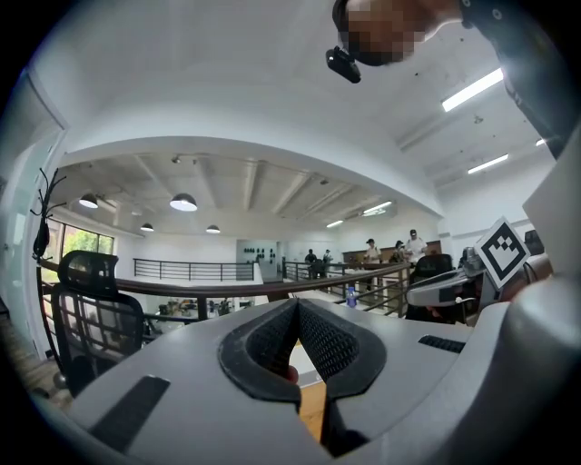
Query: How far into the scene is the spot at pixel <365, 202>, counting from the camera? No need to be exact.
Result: Approximately 17ft
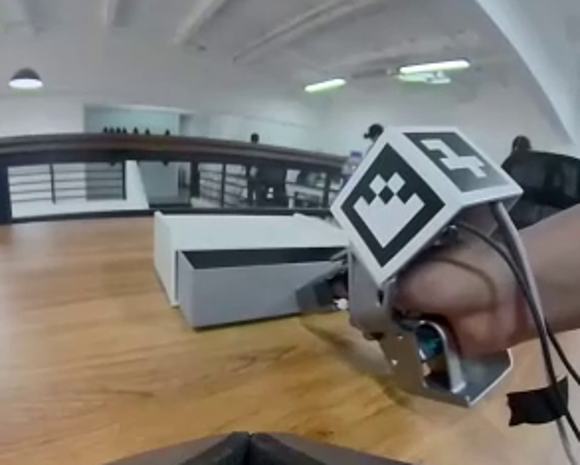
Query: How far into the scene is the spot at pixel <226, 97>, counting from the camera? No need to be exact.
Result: Approximately 20ft
